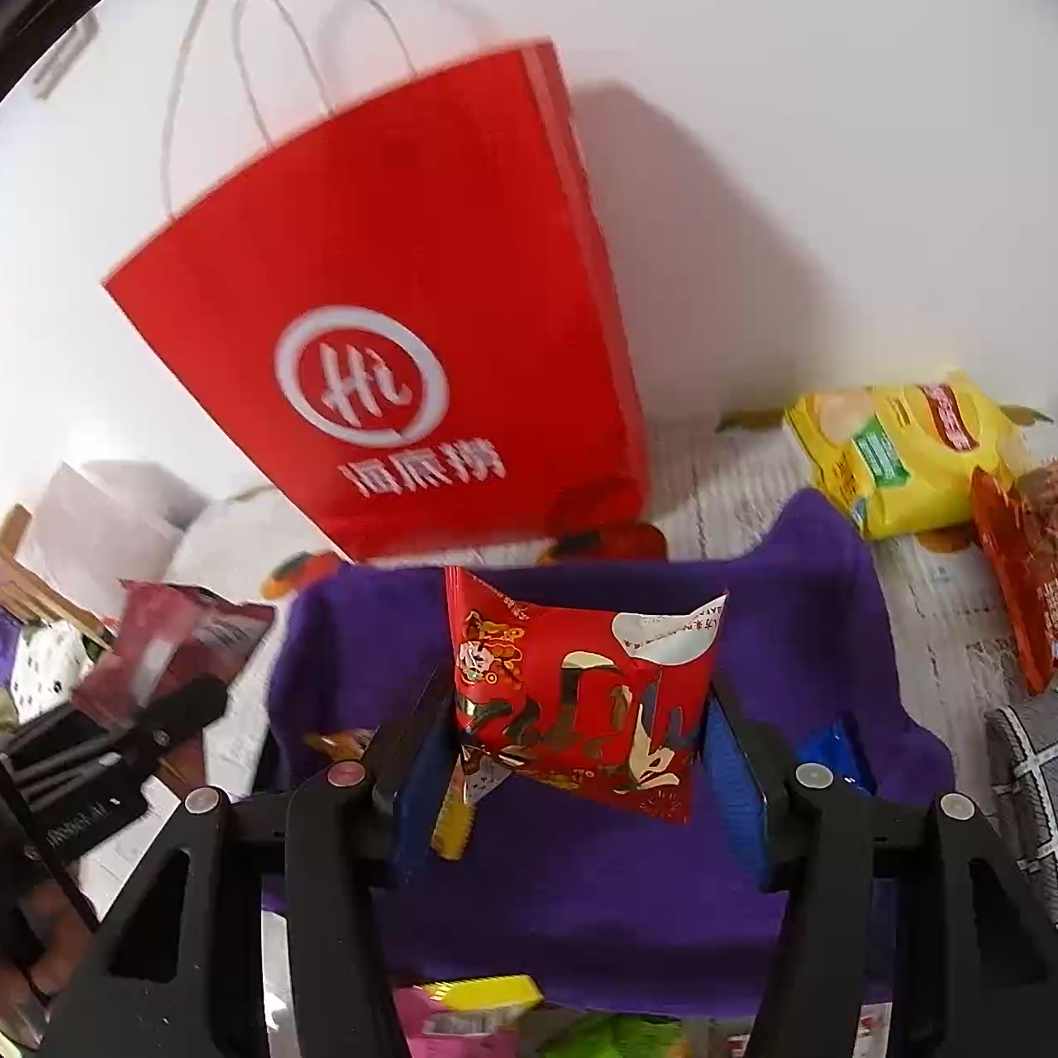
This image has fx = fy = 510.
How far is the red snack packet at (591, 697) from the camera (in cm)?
10.2
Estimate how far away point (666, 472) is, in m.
0.35
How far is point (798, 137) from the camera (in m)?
0.20
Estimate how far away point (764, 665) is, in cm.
24.1
